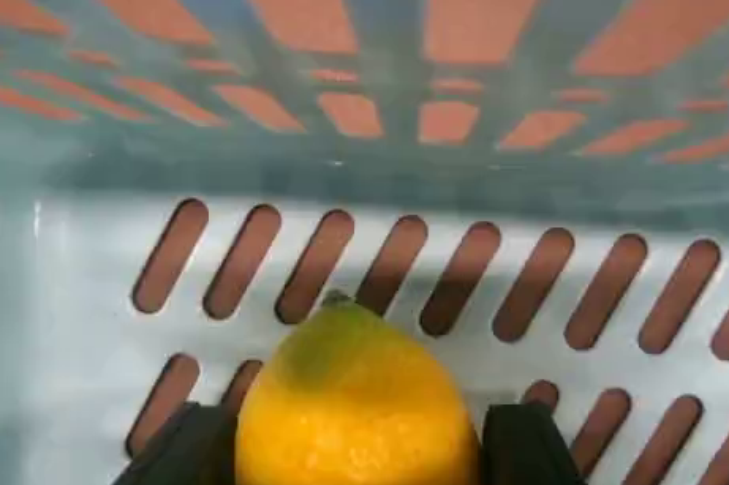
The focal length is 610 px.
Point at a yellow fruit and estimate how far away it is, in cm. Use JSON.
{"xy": [359, 458], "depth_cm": 11.8}
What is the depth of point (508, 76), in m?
0.087
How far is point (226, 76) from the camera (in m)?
0.101
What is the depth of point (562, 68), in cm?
8.2
